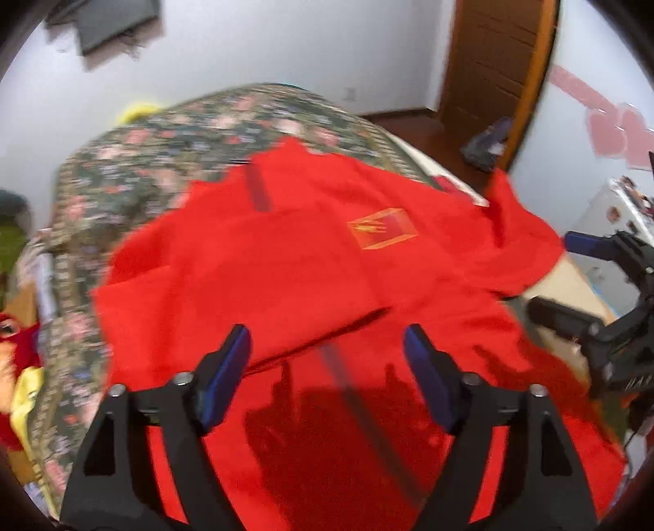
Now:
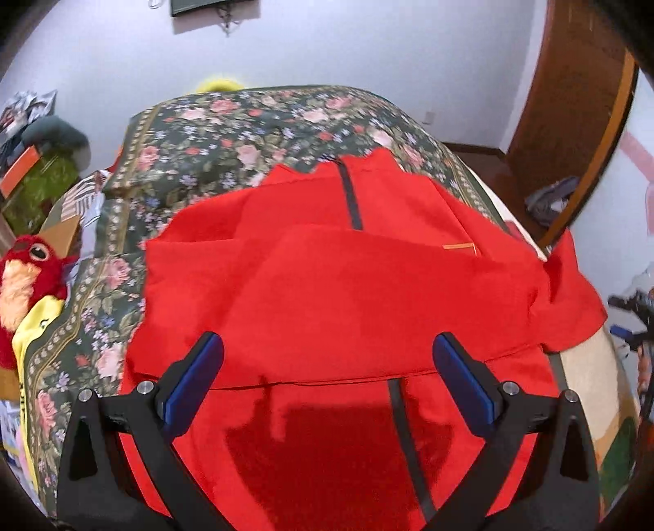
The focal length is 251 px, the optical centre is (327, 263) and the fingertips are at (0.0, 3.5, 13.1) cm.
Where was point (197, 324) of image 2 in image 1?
[150, 354]
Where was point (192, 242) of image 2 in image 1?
[131, 278]
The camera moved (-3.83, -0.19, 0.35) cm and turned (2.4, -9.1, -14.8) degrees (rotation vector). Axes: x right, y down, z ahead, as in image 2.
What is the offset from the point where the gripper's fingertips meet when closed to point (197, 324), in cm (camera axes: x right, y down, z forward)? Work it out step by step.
In image 1: (150, 354)
Lens distortion: too large to triangulate
Depth by eye: about 22.2 cm
Right of the camera: about -13.1 cm
Down from the camera: about 6.1 cm
From the fingertips = (right, down, depth) - fingertips = (-13.1, 6.1, 22.2) - (0.0, 3.5, 13.1) = (-13.1, 2.6, 9.1) cm
Between the fingers? no
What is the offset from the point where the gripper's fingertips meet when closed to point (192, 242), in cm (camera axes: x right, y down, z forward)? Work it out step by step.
In image 1: (131, 278)
Lens distortion: too large to triangulate
Depth by eye: about 29.3 cm
Right of the camera: about -17.6 cm
Down from the camera: about -2.8 cm
From the fingertips = (right, down, depth) - fingertips = (-17.6, -2.8, 29.3) - (0.0, 3.5, 13.1) = (-17.6, -6.3, 16.2) cm
Between the fingers? no
